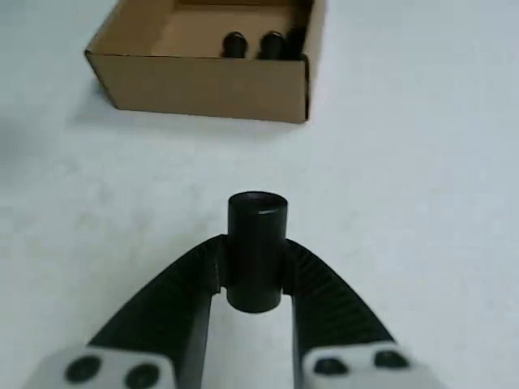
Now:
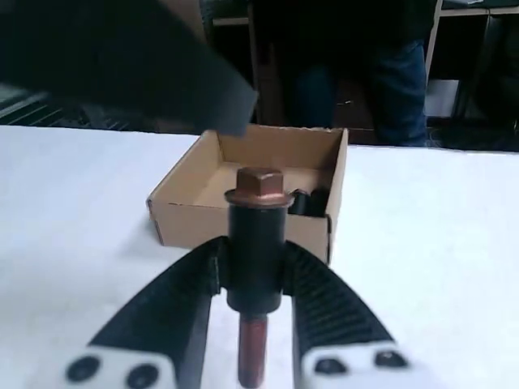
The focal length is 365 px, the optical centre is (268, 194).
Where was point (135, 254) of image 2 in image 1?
[87, 120]
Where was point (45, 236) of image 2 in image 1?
out of view
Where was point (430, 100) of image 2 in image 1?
out of view
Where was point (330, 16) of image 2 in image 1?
out of view
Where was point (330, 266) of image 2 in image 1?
[309, 119]
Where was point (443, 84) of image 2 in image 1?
out of view
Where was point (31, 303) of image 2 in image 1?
out of view
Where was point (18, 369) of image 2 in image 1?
out of view
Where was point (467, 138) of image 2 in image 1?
out of view
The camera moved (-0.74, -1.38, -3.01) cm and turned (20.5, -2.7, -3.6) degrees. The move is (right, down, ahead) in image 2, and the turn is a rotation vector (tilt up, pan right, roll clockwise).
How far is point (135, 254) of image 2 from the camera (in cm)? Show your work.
Match in image 1: (87, 120)
Lens distortion: small
Corrected for the turn = (87, 120) rotated by (-20.5, 2.7, 3.6) degrees = (111, 242)
Parallax in x = 111 - 135 = -24 px
Pixels from centre = 111 - 268 = -157 px
Depth = (focal length · move right - pixels from centre · move ahead) / parallax = (365 · (-0.74) - (-157) · (-3.01)) / (-24) = (-270.1 - 472.57) / (-24) = -742.67 / (-24) = 30.9 cm
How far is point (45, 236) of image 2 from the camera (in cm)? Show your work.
Match in image 1: out of view, so can't triangulate
Depth by eye ≈ 34.6 cm
